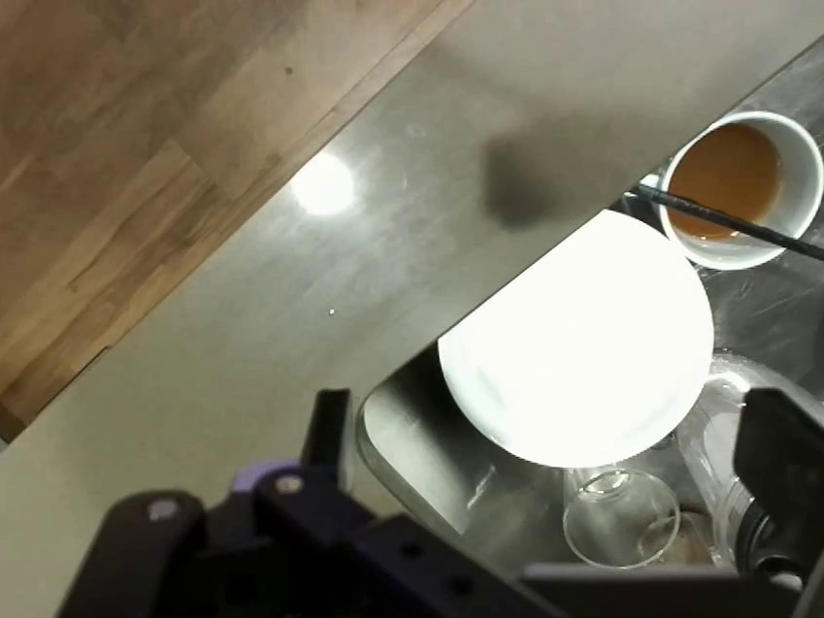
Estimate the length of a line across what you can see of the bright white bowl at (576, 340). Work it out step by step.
True size ≈ 15.7 cm
Edges: (486, 437), (697, 274)
Size in the image = sqrt((697 - 486)^2 + (437 - 274)^2) = 267 px
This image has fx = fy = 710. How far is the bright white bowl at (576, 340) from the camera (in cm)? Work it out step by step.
Distance = focal length * true size / size in the image = 710 * 15.7 / 267 = 41.7 cm
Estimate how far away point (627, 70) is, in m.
0.269
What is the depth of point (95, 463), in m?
0.359
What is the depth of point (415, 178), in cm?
29.2
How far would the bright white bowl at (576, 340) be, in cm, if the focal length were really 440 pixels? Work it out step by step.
Distance = focal length * true size / size in the image = 440 * 15.7 / 267 = 25.9 cm
